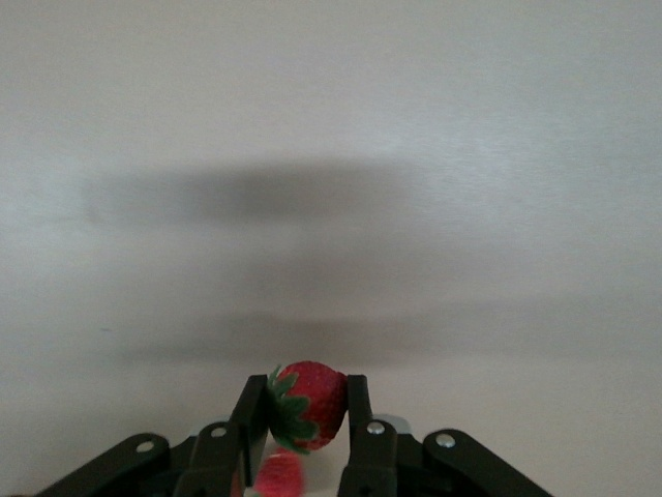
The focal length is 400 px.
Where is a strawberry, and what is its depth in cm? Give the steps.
Position in the image: (308, 392)
Endpoints: (307, 361), (307, 452)
Span in pixels = 452 − 361 = 91 px
Actual span ≈ 3.2 cm
Depth = focal length × actual span / span in pixels = 400 × 3.2 / 91 = 14.1 cm
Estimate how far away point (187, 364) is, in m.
0.24
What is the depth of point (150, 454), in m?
0.10
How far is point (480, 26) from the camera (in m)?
0.20
